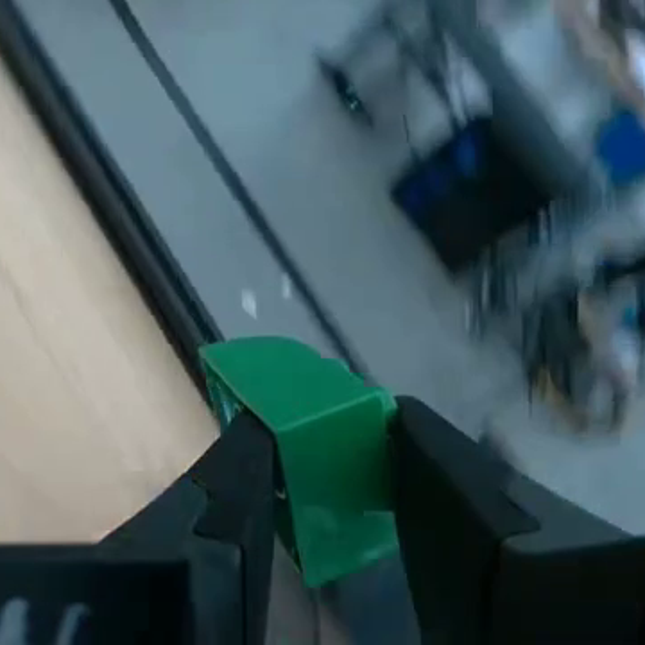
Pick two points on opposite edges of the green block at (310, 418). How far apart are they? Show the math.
Actual size ≈ 4.8 cm
Opposite edges: (269, 336), (381, 557)
Size in the image = √((381 - 269)² + (557 - 336)²) = 248 px
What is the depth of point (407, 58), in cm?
234.6
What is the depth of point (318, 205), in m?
1.966
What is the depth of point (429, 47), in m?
2.293
